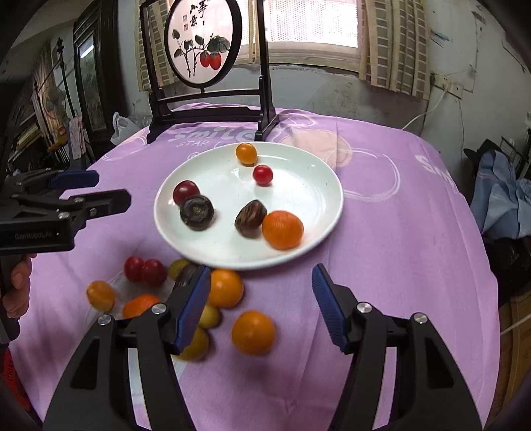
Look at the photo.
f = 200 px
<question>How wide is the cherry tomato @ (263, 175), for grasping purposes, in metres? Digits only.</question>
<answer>0.030</answer>
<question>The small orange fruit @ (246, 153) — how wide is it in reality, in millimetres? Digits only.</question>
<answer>36</answer>
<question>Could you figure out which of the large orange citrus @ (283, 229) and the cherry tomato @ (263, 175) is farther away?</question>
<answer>cherry tomato</answer>
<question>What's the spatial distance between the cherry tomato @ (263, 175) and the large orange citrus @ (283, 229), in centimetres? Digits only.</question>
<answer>11.5</answer>
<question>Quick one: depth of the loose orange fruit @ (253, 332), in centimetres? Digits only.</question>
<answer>13.9</answer>
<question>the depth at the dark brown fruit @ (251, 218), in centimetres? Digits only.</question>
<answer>22.0</answer>
